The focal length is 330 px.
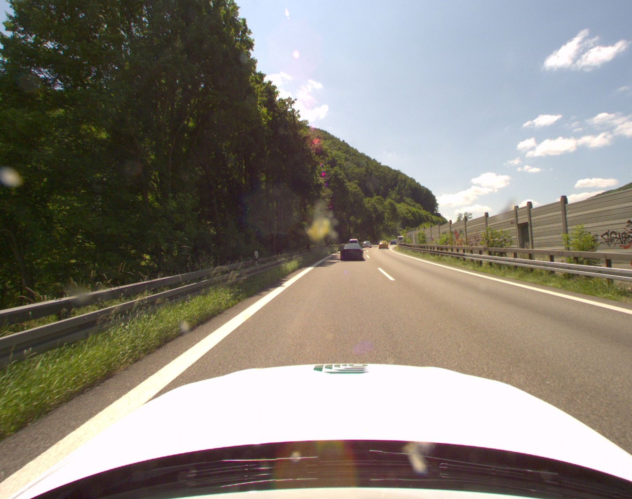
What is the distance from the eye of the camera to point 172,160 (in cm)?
1741

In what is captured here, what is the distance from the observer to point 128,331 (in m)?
4.84

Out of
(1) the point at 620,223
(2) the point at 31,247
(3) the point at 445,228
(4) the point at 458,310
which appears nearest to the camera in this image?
(4) the point at 458,310

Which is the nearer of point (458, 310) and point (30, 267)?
point (458, 310)

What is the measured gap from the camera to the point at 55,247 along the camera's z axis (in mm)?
14153

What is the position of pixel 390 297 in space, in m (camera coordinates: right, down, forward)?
(2.02, 1.26, 8.85)

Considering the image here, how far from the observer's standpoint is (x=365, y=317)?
260 inches

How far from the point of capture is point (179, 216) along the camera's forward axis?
50.0 feet

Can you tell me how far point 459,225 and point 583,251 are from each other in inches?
679

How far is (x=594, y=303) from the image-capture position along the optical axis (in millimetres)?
7456

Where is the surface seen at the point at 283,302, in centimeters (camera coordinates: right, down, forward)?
(-79, 132, 856)

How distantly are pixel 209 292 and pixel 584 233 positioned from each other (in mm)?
11978

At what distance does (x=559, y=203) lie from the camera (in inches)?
541

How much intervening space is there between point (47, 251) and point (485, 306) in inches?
631

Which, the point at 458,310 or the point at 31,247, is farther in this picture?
the point at 31,247

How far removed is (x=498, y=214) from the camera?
1964 centimetres

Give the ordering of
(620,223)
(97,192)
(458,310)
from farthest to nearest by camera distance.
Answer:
(97,192), (620,223), (458,310)

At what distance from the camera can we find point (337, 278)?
13.7 meters

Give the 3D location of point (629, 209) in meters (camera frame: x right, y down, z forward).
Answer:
(10.29, -1.29, 10.24)

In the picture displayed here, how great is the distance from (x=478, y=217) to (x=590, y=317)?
1817cm

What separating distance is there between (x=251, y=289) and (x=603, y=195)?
1270 cm

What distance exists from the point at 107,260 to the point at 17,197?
15.5 ft

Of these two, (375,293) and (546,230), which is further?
(546,230)
